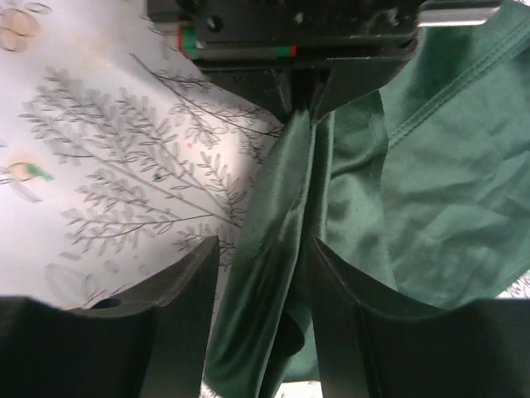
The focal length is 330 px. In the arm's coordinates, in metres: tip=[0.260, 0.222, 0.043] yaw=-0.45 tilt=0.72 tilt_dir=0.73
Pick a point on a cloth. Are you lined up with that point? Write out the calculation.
Cloth: pixel (409, 180)
Going straight down, the gripper lands at: (253, 235)
Error right in the picture ~ 0.109 m
Error up in the picture ~ 0.020 m
Picture right, in the arm's axes = (cos(yaw), sin(yaw)) = (cos(-0.45), sin(-0.45)) = (0.900, -0.435)
Picture up, in the arm's axes = (-sin(yaw), cos(yaw)) = (0.435, 0.900)
Move = error right * picture right + error up * picture up = 0.109 * (0.900, -0.435) + 0.020 * (0.435, 0.900) = (0.107, -0.029) m
Goal = tip + move = (0.260, 0.222) + (0.107, -0.029) = (0.367, 0.193) m
Length of the move = sqrt(0.107**2 + (-0.029)**2) = 0.111 m
Lined up (within 0.02 m)? 0.111 >= 0.02, so no
